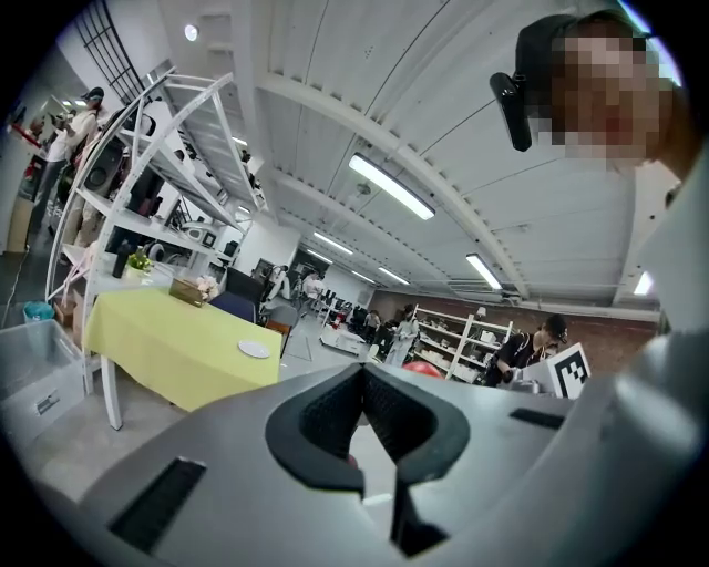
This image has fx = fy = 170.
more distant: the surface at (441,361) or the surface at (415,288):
surface at (415,288)
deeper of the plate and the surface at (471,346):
surface at (471,346)
